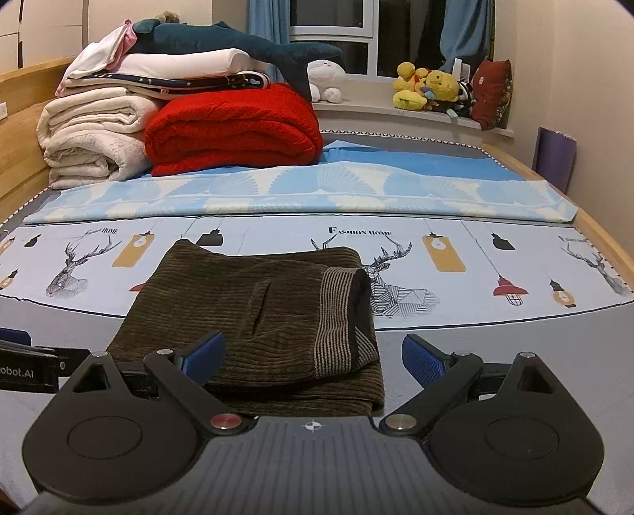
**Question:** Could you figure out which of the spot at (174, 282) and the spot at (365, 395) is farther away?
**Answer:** the spot at (174, 282)

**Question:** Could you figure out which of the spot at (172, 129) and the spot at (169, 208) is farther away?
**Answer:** the spot at (172, 129)

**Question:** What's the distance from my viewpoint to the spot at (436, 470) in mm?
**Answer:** roughly 41 millimeters

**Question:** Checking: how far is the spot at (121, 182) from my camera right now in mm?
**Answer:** roughly 808 millimeters

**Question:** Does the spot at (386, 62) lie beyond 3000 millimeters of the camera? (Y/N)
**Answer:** N

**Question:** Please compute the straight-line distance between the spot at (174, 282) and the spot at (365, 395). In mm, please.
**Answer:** roughly 281 millimeters

